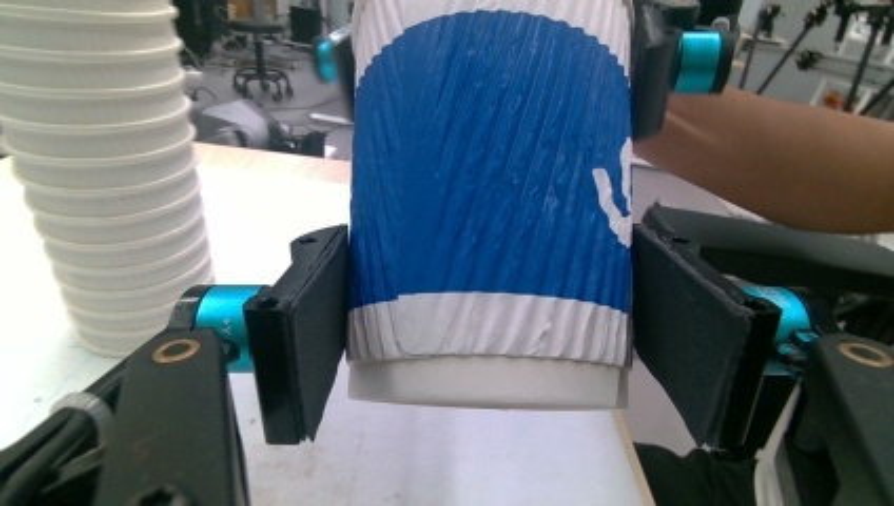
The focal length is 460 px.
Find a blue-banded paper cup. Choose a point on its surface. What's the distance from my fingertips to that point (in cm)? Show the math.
Where the fingertips would meet: pixel (486, 283), depth ≈ 11.4 cm
Blue-banded paper cup: pixel (488, 315), depth ≈ 7.9 cm
Forward = object depth - fingertip depth = 7.9 - 11.4 = -3.5 cm
Right of the fingertips ≈ -0.3 cm
Down from the fingertips ≈ 0.3 cm
Straight-line distance = √(forward² + right² + down²) = √((-3.5)² + (-0.3)² + 0.3²) = 3.5 cm
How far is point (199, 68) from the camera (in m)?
3.350
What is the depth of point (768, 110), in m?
0.294
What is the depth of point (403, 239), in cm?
8.4
